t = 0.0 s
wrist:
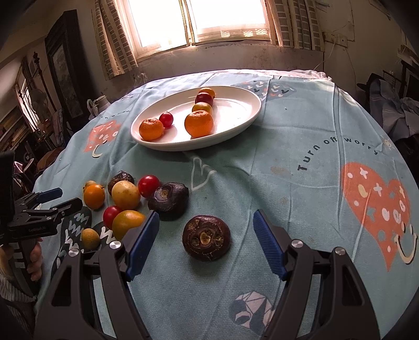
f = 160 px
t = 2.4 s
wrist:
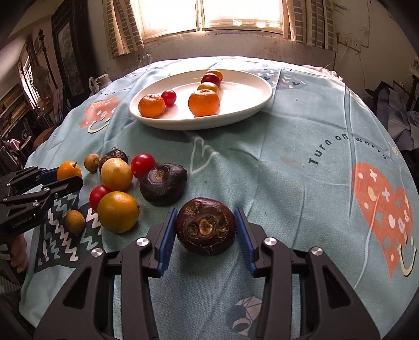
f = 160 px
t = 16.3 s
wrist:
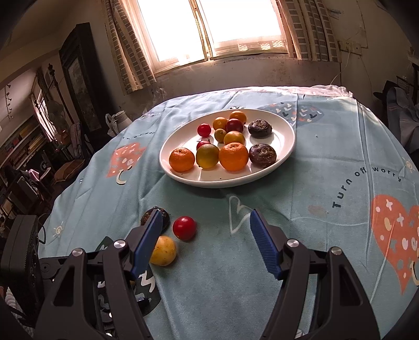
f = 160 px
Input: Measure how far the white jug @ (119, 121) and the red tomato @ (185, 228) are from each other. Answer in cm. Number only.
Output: 107.6
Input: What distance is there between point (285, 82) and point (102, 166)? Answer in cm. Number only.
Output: 111.4
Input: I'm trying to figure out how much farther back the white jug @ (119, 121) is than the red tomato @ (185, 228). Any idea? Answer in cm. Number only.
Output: 79.8
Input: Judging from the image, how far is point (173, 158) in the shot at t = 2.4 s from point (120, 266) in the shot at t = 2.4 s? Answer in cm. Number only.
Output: 14.3
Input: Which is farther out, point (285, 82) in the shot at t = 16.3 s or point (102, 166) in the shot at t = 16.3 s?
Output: point (285, 82) in the shot at t = 16.3 s
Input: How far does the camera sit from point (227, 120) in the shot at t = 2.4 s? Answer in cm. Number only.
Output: 18.7
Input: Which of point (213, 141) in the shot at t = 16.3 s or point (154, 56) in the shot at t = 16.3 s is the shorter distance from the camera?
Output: point (213, 141) in the shot at t = 16.3 s
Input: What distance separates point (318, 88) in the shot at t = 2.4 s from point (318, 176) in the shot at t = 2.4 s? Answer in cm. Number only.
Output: 27.3
